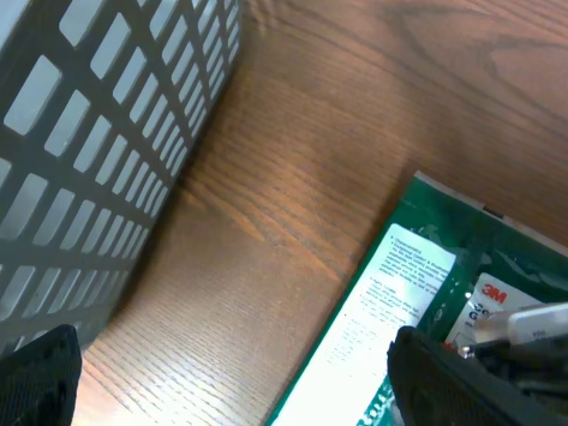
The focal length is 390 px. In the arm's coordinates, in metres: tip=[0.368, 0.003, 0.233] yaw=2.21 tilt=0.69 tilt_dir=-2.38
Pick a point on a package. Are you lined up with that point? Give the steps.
Package: pixel (459, 264)
Where the gripper would land if lowered vertically: (257, 316)
Error right in the image ≈ 0.149 m
Error up in the image ≈ 0.039 m
Image right, in the arm's axes = (cos(yaw), sin(yaw)) = (cos(2.21), sin(2.21)) = (-0.597, 0.803)
Image up, in the arm's axes = (-sin(yaw), cos(yaw)) = (-0.803, -0.597)
Move = error right × image right + error up × image up = 0.149 × (-0.597, 0.803) + 0.039 × (-0.803, -0.597) = (-0.120, 0.096) m
New position = tip + move = (0.368, 0.003) + (-0.120, 0.096) = (0.248, 0.099) m
Length of the move = √((-0.120)² + 0.096²) = 0.154 m
Lined up (within 0.02 m)? 0.154 ≥ 0.02, so no
